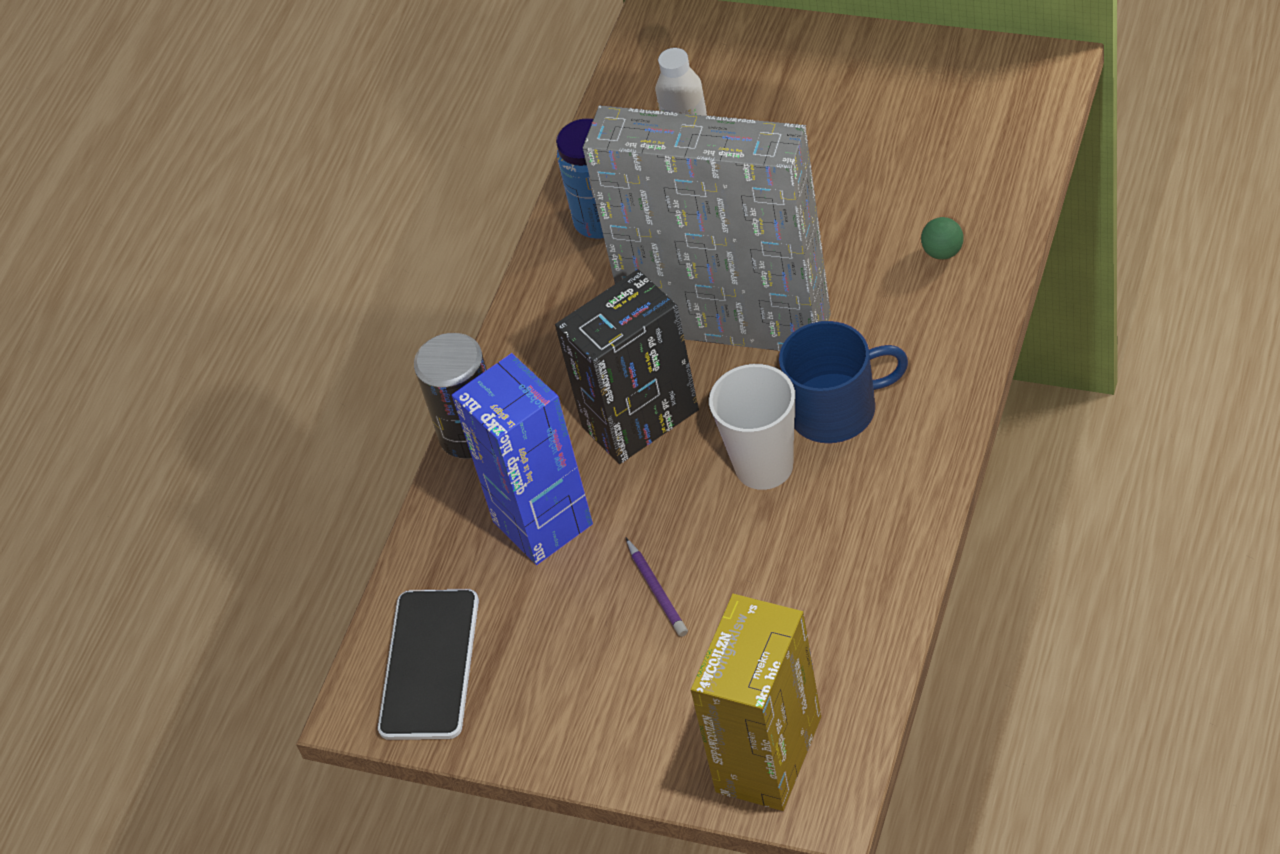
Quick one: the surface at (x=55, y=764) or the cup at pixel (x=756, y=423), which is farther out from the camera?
the surface at (x=55, y=764)
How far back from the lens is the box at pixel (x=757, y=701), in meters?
roughly 2.12 metres
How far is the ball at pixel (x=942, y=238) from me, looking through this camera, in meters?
roughly 2.57 metres
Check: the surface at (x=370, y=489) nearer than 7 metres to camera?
yep
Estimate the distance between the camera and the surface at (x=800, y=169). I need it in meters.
roughly 2.37 metres
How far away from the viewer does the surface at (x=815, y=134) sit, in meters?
roughly 2.74 metres
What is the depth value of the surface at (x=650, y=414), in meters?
roughly 2.48 metres
